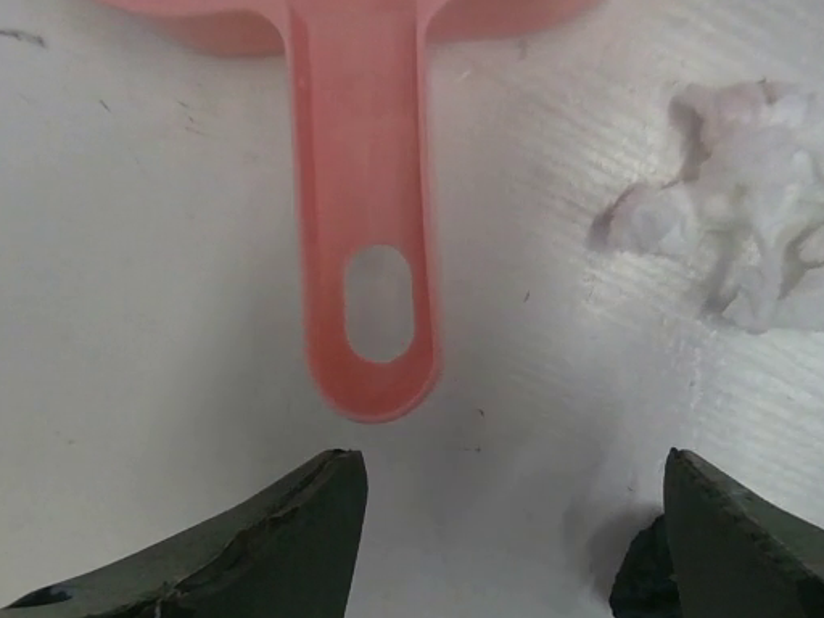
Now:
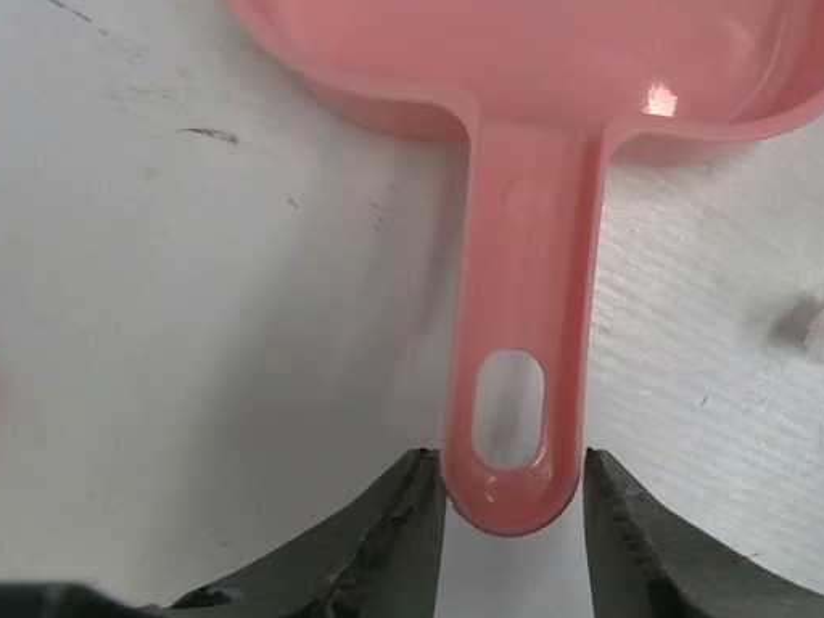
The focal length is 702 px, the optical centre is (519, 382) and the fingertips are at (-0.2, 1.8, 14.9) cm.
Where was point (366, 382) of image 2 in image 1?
[212, 290]
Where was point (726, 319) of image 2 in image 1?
[548, 212]
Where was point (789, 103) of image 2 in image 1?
out of view
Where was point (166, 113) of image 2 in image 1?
out of view
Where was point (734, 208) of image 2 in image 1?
[554, 93]
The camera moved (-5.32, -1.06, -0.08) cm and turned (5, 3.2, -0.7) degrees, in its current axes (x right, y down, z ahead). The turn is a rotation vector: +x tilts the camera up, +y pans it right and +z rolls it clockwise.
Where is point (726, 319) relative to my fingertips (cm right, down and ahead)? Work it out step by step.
Same point in image 1: (548, 212)
Lens distortion: small
With the camera's turn undone = (548, 212) rotated by (-5, -3.2, 0.7) degrees = (510, 276)
Parallax in x = 510 - 726 = -216 px
Pixels from centre = 510 - 519 = -9 px
Depth = (focal length * move right - pixels from centre * move ahead) / parallax = (702 * (-5.32) - (-9) * (-0.08)) / (-216) = (-3734.64 - 0.72) / (-216) = -3735.36 / (-216) = 17.3 cm
Right of the camera = (x - centre x) * depth / focal length = (726 - 519) * 17.3 / 702 = 5.1 cm
Down from the camera = (y - centre y) * depth / focal length = (319 - 382) * 17.3 / 702 = -1.6 cm
Offset = (right, down, depth) - fingertips = (5.1, -1.6, 17.3) - (-0.2, 1.8, 14.9) = (5.3, -3.4, 2.4) cm
Between the fingers? no
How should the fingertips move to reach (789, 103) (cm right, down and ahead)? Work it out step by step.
Same point in image 1: out of view, so can't triangulate
Depth by eye: about 15.2 cm
Right of the camera = (x - centre x) * depth / focal length = (789 - 519) * 15.2 / 702 = 5.8 cm
Down from the camera = (y - centre y) * depth / focal length = (103 - 382) * 15.2 / 702 = -6.0 cm
Offset = (right, down, depth) - fingertips = (5.8, -6.0, 15.2) - (-0.2, 1.8, 14.9) = (6.0, -7.8, 0.3) cm
Between the fingers? no
